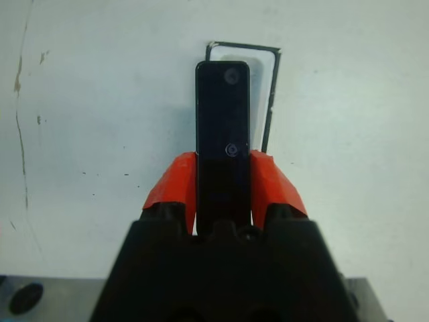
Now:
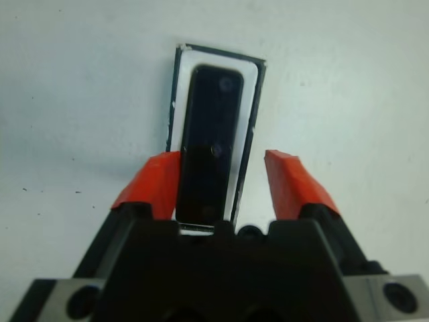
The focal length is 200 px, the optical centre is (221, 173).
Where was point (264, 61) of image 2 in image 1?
[279, 49]
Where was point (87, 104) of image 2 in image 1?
[135, 99]
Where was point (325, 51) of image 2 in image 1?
[333, 40]
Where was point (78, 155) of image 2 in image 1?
[127, 141]
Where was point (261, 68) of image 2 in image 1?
[277, 55]
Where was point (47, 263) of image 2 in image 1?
[96, 236]
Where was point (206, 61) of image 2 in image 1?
[231, 54]
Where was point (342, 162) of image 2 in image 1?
[359, 139]
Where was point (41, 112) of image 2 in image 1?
[99, 107]
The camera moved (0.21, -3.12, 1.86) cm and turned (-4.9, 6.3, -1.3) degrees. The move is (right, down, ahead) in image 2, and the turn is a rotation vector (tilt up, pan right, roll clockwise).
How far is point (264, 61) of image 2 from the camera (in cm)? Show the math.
Match in image 1: (279, 49)
Lens distortion: small
With the camera's turn undone = (279, 49) rotated by (4.9, -6.3, 1.3) degrees = (261, 29)
Shift in y = 29 - 61 = -32 px
Pixels from centre = 29 - 173 = -144 px
Depth = (focal length * move down - pixels from centre * move ahead) / shift = (200 * (-3.12) - (-144) * 1.86) / (-32) = (-624 - (-267.84)) / (-32) = -356.16 / (-32) = 11.1 cm
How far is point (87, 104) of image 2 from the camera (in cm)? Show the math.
Match in image 1: (135, 99)
Lens distortion: small
With the camera's turn undone = (135, 99) rotated by (4.9, -6.3, 1.3) degrees = (106, 71)
Shift in y = 71 - 104 = -33 px
Pixels from centre = 71 - 173 = -102 px
Depth = (focal length * move down - pixels from centre * move ahead) / shift = (200 * (-3.12) - (-102) * 1.86) / (-33) = (-624 - (-189.72)) / (-33) = -434.28 / (-33) = 13.2 cm
